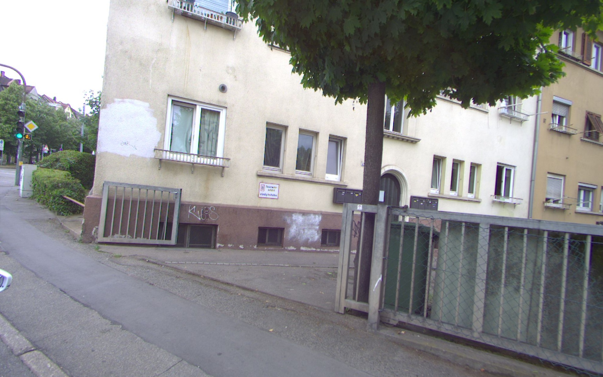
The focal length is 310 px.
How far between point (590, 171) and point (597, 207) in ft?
5.27

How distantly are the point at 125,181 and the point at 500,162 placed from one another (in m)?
11.6

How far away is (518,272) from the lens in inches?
110

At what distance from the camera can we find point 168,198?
6.42 meters

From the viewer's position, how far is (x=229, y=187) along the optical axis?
6959 mm

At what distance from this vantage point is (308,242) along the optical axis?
7699 millimetres

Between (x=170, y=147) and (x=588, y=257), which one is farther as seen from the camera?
(x=170, y=147)

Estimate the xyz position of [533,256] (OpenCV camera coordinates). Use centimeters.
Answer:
(204, 50, 273)

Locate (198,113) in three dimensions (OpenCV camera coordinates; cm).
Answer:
(-225, -173, 669)

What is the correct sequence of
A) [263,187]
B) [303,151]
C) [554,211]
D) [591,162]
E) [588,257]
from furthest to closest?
[591,162], [554,211], [303,151], [263,187], [588,257]

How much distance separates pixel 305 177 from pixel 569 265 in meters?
5.69

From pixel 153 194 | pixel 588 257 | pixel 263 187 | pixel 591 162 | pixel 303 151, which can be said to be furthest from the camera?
pixel 591 162

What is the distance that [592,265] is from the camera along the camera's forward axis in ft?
8.16

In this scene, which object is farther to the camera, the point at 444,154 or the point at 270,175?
the point at 444,154

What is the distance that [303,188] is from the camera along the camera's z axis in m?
7.76

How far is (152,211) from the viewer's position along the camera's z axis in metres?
6.13

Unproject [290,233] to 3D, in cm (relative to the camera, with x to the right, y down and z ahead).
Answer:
(-30, 84, 751)

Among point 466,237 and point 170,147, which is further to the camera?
point 170,147

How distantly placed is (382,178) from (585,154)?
48.1ft

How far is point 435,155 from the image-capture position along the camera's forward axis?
9.70 m

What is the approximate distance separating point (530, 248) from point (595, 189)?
50.4ft

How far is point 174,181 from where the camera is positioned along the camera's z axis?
6.48 metres

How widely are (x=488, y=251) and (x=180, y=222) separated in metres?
5.56
